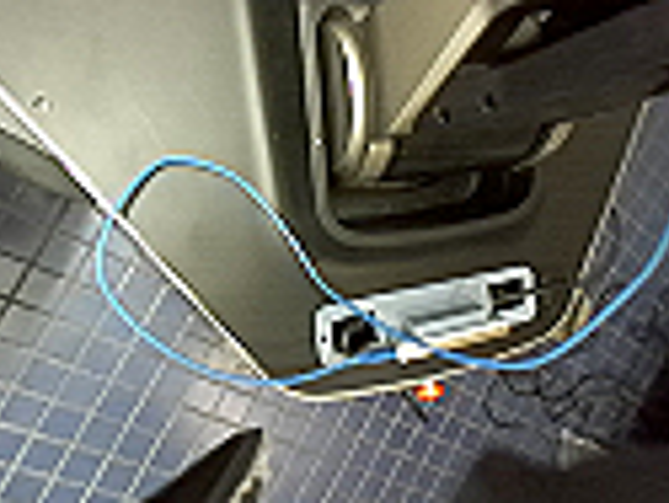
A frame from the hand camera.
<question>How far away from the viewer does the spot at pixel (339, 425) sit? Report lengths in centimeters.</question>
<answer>It's 82 cm away.</answer>
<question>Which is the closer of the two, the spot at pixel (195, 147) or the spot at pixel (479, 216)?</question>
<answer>The spot at pixel (195, 147) is the nearer one.</answer>
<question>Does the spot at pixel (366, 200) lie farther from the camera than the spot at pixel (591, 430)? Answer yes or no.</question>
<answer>no</answer>
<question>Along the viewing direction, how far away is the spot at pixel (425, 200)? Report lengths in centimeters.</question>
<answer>47 cm, roughly.</answer>
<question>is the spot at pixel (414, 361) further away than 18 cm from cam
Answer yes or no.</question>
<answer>yes</answer>
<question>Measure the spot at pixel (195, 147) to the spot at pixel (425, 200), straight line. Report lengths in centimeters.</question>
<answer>It's about 22 cm.</answer>
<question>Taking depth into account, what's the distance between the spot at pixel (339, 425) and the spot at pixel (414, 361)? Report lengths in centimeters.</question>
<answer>Roughly 46 cm.</answer>
